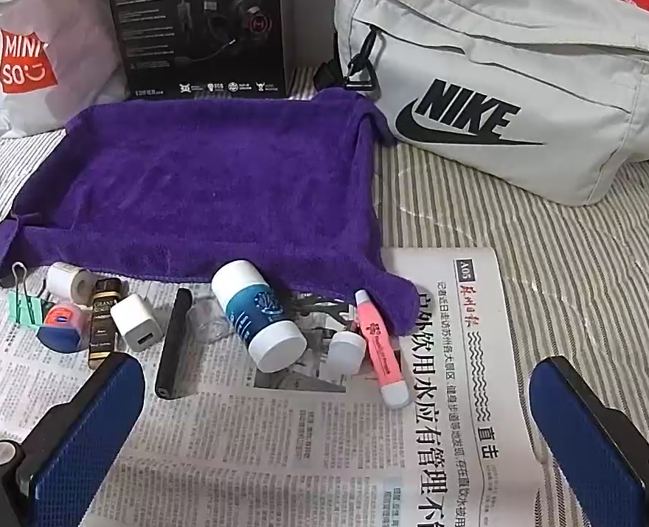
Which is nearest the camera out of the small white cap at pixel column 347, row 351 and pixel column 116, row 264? I'd say the small white cap at pixel column 347, row 351.
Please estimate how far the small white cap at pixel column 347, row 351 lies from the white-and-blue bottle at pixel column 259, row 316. My estimate is 6.0 cm.
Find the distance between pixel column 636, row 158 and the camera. The camera is 35.6 cm from pixel column 636, row 158.
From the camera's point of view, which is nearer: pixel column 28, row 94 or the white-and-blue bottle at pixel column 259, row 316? Pretty sure it's the white-and-blue bottle at pixel column 259, row 316.
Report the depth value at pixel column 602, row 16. Somewhere near 30.9 cm.
